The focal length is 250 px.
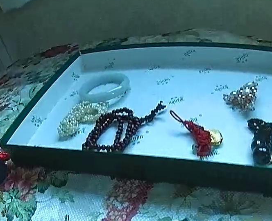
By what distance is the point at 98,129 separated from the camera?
0.262 metres

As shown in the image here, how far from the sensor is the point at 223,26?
51.8cm

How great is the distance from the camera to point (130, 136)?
0.250 metres

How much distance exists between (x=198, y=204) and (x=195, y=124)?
0.266ft

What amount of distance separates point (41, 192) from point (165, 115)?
0.154 metres

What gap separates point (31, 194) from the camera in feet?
0.759

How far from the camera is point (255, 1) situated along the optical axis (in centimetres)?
45.7

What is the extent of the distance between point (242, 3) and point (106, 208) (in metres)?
0.485

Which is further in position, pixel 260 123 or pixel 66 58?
pixel 66 58

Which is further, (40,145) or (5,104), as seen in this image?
(5,104)

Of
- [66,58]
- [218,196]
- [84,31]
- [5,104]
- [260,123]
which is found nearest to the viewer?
[218,196]

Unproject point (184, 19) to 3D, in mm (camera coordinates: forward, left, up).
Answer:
(539, -101, 211)

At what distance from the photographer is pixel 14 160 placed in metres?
0.266

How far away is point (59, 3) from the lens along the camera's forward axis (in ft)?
1.965

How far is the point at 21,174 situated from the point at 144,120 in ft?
0.494

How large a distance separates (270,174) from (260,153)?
0.038m

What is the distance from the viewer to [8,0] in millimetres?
404

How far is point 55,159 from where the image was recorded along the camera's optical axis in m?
0.234

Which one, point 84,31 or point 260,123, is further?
point 84,31

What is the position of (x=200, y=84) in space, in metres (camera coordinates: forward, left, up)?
(0.310, -0.080, 0.034)

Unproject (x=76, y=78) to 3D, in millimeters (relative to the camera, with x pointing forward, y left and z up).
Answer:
(397, 95, 55)

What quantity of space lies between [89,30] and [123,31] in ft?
0.306

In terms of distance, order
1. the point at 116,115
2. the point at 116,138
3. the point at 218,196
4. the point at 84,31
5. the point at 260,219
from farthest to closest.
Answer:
the point at 84,31, the point at 116,115, the point at 116,138, the point at 218,196, the point at 260,219
